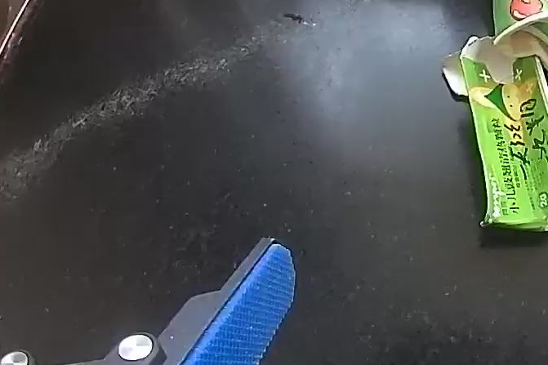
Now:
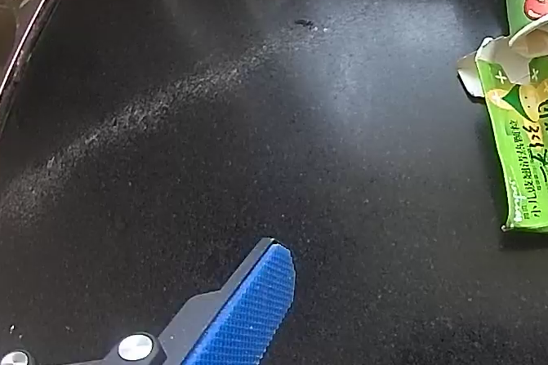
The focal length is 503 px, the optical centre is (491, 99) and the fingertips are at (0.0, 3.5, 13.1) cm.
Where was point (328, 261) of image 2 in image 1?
[308, 251]
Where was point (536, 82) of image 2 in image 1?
[519, 82]
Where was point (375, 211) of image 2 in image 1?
[356, 203]
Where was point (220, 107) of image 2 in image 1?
[207, 96]
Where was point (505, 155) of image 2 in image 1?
[486, 152]
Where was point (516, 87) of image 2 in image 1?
[499, 86]
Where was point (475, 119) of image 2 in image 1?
[458, 116]
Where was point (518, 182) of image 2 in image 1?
[497, 178]
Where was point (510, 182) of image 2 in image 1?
[489, 178]
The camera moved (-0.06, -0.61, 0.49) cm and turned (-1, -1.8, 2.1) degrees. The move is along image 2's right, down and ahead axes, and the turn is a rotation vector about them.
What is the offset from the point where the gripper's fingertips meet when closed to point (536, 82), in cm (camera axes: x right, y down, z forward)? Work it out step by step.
Same point in image 1: (519, 82)
Lens distortion: small
Without the rotation = (519, 82) rotated by (1, 1.8, -2.1) degrees = (534, 72)
Parallax in y = 72 - 82 = -10 px
Pixels from centre = 72 - 99 = -27 px
Depth = (focal length × move down - pixels from centre × move ahead) / parallax = (503 × (-0.61) - (-27) × 0.49) / (-10) = (-306.83 - (-13.23)) / (-10) = -293.6 / (-10) = 29.4 cm
Right of the camera = (x - centre x) × depth / focal length = (536 - 491) × 29.4 / 503 = 2.6 cm
Down from the camera = (y - centre y) × depth / focal length = (82 - 99) × 29.4 / 503 = -1.0 cm
Offset = (right, down, depth) - fingertips = (2.6, -1.0, 29.4) - (0.0, 3.5, 13.1) = (2.6, -4.5, 16.3) cm
Is that point where the fingertips would close? no
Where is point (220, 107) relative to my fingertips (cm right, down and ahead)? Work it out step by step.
Same point in image 1: (207, 96)
Lens distortion: noticeable, but triangulation still works here
Without the rotation = (207, 96) rotated by (1, 1.8, -2.1) degrees = (227, 97)
Parallax in y = 97 - 107 = -10 px
Pixels from centre = 97 - 99 = -2 px
Depth = (focal length × move down - pixels from centre × move ahead) / parallax = (503 × (-0.61) - (-2) × 0.49) / (-10) = (-306.83 - (-0.98)) / (-10) = -305.85 / (-10) = 30.6 cm
Right of the camera ≈ -18.4 cm
Down from the camera ≈ 0.5 cm
Offset = (right, down, depth) - fingertips = (-18.4, 0.5, 30.6) - (0.0, 3.5, 13.1) = (-18.4, -3.0, 17.5) cm
Is that point where the fingertips would close? no
